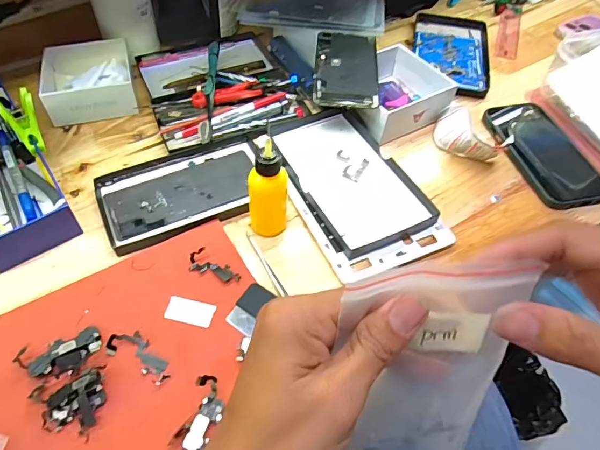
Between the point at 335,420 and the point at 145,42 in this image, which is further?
the point at 145,42

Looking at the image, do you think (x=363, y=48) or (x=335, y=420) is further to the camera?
(x=363, y=48)

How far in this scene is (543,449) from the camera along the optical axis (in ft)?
3.06

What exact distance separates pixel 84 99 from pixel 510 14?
2.019 feet

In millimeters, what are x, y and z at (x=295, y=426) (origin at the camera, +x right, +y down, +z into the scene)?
(-2, 86, 179)

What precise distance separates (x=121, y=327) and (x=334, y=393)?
0.703 feet

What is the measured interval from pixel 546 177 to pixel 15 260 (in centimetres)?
59.6

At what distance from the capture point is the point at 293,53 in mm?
540

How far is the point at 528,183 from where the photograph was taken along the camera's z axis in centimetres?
46.4

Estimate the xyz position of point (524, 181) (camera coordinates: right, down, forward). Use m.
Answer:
(0.235, -0.046, 0.464)

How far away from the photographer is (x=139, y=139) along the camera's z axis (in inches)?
18.29

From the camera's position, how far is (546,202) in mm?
454

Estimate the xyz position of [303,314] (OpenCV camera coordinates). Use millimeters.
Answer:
(1, 41, 192)

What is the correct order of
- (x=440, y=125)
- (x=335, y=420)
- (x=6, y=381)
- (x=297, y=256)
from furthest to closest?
1. (x=440, y=125)
2. (x=297, y=256)
3. (x=6, y=381)
4. (x=335, y=420)

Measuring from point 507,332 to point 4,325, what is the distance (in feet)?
1.17

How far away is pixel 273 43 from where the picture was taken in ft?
1.82

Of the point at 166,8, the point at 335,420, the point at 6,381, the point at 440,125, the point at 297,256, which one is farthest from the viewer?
the point at 166,8

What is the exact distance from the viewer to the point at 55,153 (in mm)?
447

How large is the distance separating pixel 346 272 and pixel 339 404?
0.21 metres

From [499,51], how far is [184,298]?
54.4 centimetres

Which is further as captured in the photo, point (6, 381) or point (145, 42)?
point (145, 42)

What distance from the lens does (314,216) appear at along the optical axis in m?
0.41

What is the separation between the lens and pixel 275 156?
0.34 m
